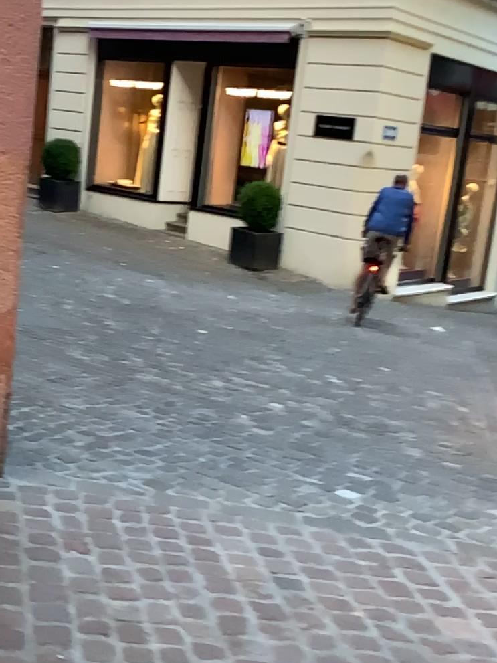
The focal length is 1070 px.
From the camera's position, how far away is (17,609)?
260 centimetres

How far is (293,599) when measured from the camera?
9.83 feet

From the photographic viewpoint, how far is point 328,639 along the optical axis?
2794mm

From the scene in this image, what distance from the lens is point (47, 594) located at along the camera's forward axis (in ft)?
8.92

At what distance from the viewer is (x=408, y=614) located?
3038 mm

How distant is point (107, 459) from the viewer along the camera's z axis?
3.94m
